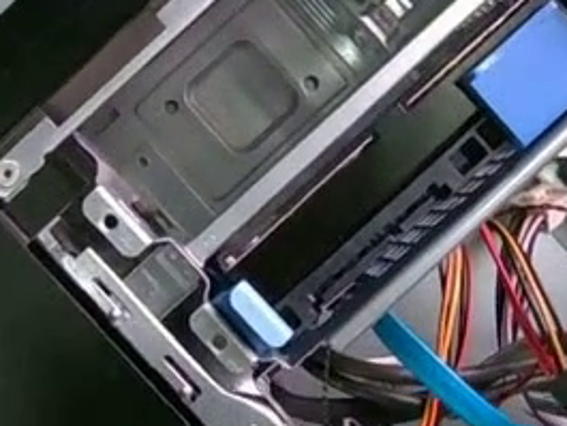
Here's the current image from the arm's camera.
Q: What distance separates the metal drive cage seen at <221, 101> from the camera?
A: 34.4 centimetres
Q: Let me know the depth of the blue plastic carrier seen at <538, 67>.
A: 19.6 centimetres
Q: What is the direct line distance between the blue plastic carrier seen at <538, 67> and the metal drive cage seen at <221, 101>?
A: 16.9 centimetres
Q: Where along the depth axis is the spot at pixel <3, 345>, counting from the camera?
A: 16.9 centimetres
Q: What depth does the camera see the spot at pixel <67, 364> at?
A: 17.0 centimetres
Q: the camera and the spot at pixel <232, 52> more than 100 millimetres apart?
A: yep
